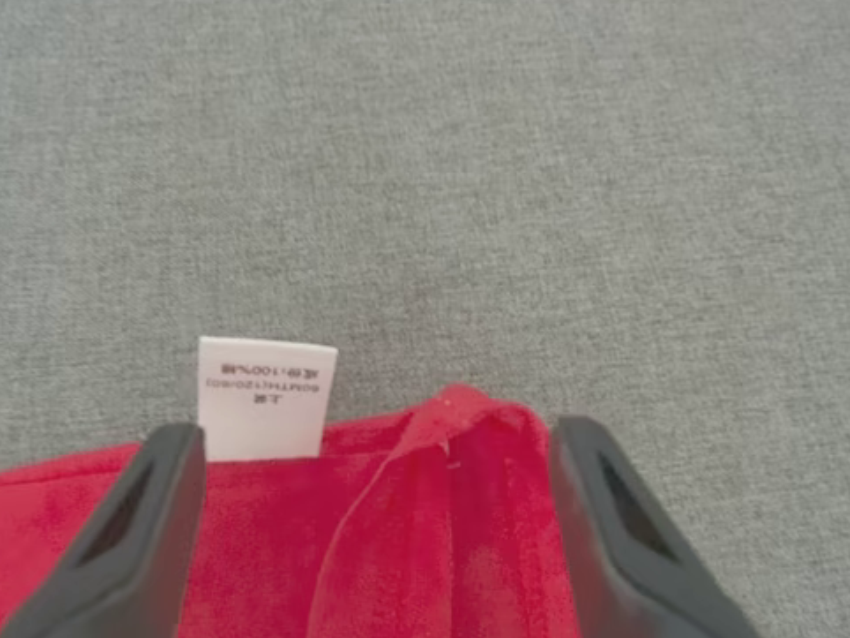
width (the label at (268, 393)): 26 millimeters
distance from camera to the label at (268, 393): 172 millimeters
